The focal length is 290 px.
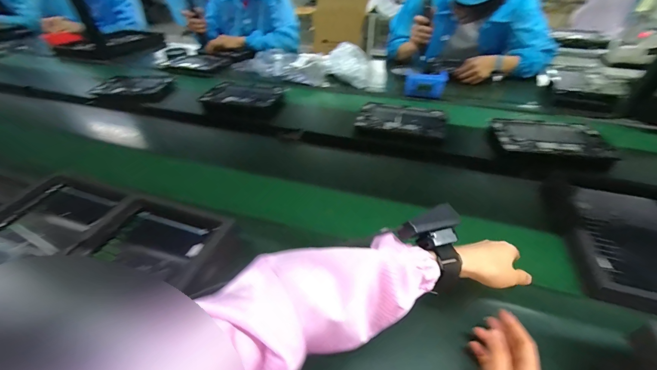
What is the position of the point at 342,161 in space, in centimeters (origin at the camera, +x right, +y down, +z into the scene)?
(4.6, -7.5, 91.0)

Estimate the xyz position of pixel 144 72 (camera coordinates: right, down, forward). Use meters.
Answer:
(-0.770, -0.473, 1.198)

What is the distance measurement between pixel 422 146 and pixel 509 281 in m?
0.551

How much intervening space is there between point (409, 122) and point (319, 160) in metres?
0.293

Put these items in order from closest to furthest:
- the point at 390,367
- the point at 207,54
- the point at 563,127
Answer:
the point at 390,367, the point at 563,127, the point at 207,54

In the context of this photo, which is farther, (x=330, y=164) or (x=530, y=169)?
(x=330, y=164)

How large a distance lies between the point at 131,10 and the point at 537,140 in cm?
256.8

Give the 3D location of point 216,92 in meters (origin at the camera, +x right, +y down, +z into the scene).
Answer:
(-0.407, -0.333, 1.033)

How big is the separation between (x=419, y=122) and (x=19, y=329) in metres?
0.921

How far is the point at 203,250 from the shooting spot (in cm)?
45.3

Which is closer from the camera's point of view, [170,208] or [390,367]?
[390,367]

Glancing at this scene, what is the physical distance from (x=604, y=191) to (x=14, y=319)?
110.4cm

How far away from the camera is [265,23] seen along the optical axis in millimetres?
1478

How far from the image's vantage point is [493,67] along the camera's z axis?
1.054m

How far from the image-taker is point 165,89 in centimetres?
108.5

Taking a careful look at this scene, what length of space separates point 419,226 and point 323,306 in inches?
5.30

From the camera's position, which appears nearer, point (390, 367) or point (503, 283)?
point (503, 283)

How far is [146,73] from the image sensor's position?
118.9 centimetres

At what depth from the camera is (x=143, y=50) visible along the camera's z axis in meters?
1.559

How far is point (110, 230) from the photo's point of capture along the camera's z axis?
0.494 meters

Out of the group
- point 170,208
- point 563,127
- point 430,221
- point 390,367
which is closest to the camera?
point 430,221

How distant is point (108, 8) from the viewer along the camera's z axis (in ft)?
5.969

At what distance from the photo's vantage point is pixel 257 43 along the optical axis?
149.5 centimetres
